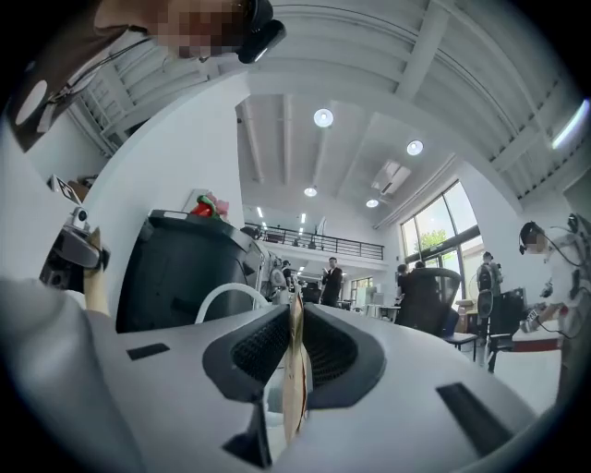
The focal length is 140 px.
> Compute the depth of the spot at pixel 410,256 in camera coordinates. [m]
4.756 metres
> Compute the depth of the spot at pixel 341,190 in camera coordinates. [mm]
6567 millimetres
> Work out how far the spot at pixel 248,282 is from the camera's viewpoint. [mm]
601 millimetres
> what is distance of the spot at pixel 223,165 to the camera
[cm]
237.7 centimetres
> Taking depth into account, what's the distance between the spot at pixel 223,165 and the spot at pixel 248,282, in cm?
265.2 centimetres
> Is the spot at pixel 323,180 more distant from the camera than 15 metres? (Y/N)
N
